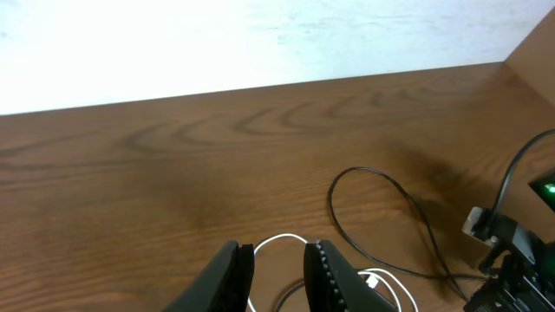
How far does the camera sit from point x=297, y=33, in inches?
21.5 in, roughly.
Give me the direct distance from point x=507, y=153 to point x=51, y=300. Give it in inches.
~34.4 in
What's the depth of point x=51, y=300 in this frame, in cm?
Looks like 34.1 cm.
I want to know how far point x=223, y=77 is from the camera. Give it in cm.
Estimated at 57.2 cm.
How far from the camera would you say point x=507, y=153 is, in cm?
Its depth is about 64.0 cm.
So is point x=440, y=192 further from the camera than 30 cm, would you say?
yes
